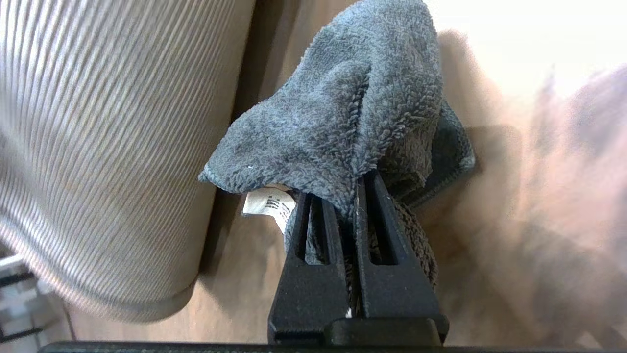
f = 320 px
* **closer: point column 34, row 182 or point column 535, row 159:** Point column 535, row 159.
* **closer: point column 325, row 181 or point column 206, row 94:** Point column 325, row 181.
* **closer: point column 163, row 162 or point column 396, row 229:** Point column 396, row 229.
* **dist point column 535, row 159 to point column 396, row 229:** 87 mm.
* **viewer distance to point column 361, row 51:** 110 mm.
